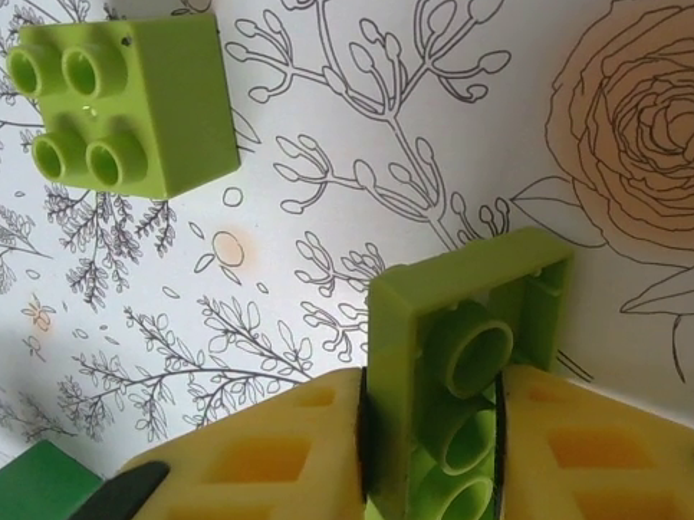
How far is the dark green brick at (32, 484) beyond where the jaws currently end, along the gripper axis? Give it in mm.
60 mm.

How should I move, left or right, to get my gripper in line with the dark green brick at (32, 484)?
Left.

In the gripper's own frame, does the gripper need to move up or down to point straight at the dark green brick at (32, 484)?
Down.

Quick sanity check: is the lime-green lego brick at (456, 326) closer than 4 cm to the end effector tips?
Yes.

